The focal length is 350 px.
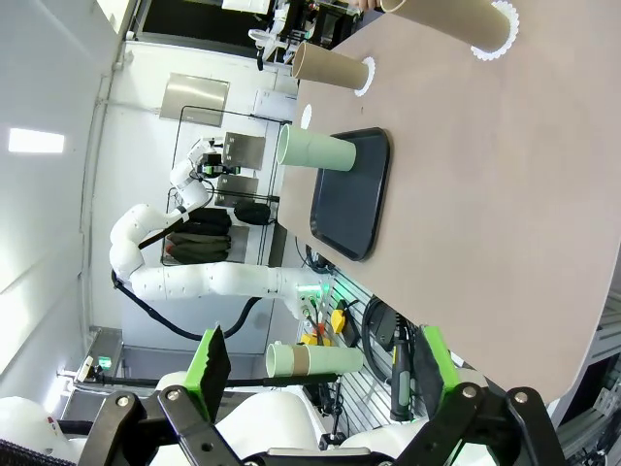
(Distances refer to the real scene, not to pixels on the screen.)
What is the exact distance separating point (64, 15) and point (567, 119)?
3.83 metres

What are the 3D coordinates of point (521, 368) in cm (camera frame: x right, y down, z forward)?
(22.6, 13.6, 31.0)

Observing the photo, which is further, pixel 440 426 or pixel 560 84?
pixel 560 84

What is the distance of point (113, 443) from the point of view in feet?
0.24

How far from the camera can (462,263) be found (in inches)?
16.65

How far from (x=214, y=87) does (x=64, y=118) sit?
201.2cm

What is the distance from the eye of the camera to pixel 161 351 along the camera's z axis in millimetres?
4298

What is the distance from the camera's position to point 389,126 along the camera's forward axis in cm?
62.1

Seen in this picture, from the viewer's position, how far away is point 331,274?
3.742ft

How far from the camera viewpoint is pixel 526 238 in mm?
329

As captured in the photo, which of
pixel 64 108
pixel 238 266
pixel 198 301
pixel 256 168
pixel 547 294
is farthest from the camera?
pixel 256 168

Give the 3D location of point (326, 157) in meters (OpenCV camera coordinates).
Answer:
(0.032, -0.177, 0.717)

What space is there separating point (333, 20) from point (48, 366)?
15.101ft

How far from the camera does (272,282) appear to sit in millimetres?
1131

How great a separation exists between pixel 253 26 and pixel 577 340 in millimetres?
5206

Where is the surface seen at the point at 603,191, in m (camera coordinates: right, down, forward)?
(0.271, -0.047, 0.239)

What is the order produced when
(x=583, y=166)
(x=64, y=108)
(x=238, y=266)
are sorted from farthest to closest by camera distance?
(x=64, y=108), (x=238, y=266), (x=583, y=166)

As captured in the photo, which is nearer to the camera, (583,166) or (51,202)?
(583,166)

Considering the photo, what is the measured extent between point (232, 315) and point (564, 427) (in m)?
4.14

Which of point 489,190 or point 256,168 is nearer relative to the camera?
point 489,190

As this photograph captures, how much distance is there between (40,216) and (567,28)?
3801mm

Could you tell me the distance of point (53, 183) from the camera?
290.5 centimetres

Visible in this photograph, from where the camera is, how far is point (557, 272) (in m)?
0.29
